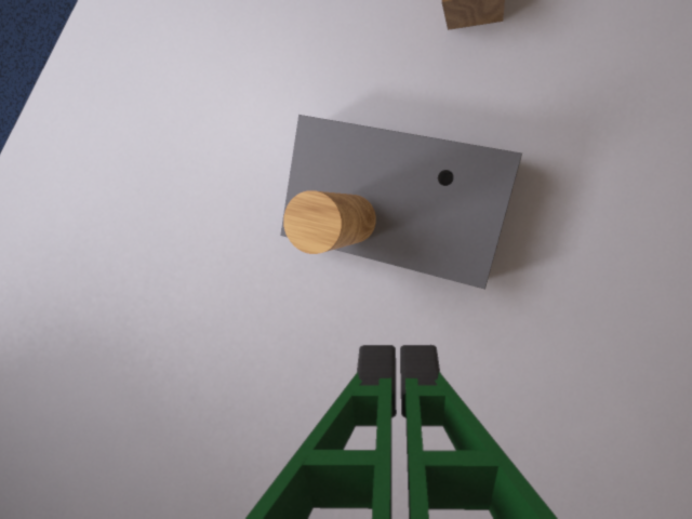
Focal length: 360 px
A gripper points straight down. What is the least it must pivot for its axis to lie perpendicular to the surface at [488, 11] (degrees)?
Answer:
approximately 90°
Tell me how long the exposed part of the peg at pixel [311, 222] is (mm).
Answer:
approximately 63 mm
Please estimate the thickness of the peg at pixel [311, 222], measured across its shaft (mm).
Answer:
approximately 34 mm
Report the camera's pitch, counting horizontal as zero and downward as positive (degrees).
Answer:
approximately 67°
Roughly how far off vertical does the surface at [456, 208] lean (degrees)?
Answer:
approximately 90°
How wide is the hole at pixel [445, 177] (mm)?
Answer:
approximately 10 mm
